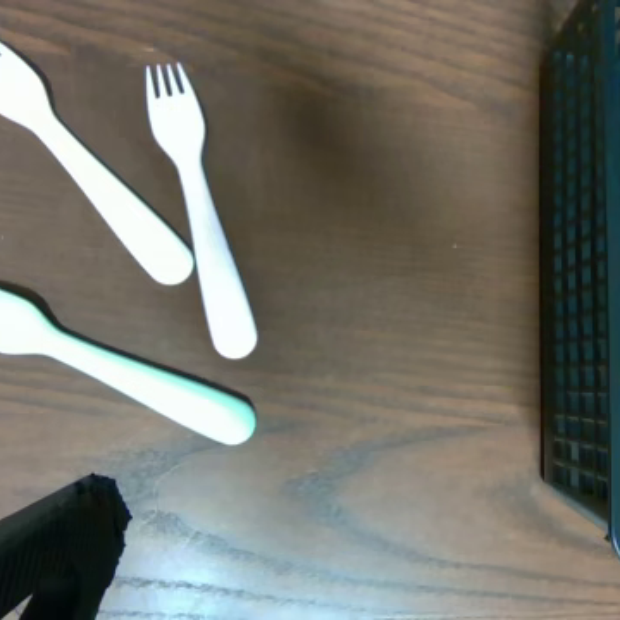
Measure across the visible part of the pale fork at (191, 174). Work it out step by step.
Physical span: about 15.7 cm
Edges: (161, 67), (244, 355)
Span in the image = sqrt((244 - 161)^2 + (355 - 67)^2) = 300 px
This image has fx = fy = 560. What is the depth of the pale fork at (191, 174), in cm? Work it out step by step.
Depth = focal length * physical span / span in the image = 560 * 15.7 / 300 = 29.3 cm
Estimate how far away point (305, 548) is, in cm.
27.5
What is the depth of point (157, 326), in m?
0.27
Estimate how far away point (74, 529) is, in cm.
8.3
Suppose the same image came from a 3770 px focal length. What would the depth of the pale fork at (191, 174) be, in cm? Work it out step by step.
Depth = focal length * physical span / span in the image = 3770 * 15.7 / 300 = 197.3 cm
